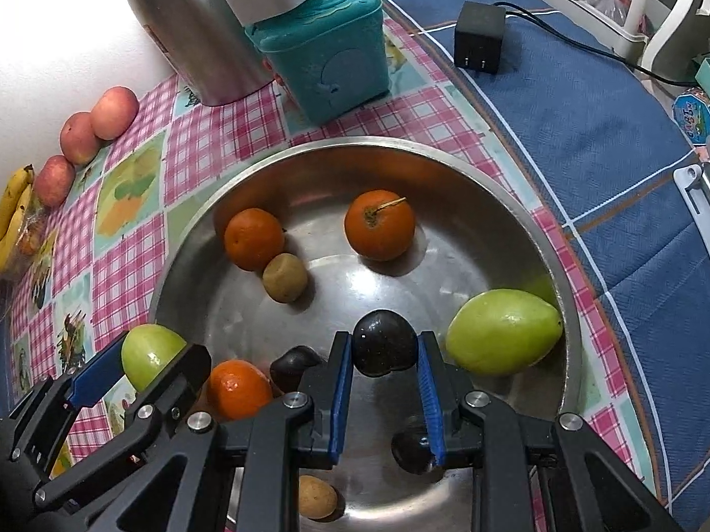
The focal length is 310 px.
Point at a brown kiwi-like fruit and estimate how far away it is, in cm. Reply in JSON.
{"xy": [284, 277], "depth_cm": 15.9}
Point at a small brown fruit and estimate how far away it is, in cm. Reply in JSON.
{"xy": [317, 497], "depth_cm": 12.1}
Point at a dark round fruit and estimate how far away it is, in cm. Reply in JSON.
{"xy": [385, 349], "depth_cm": 11.3}
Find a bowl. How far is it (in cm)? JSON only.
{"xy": [451, 228], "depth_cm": 16.8}
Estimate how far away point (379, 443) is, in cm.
14.6
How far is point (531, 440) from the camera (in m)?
0.063
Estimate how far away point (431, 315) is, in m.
0.162
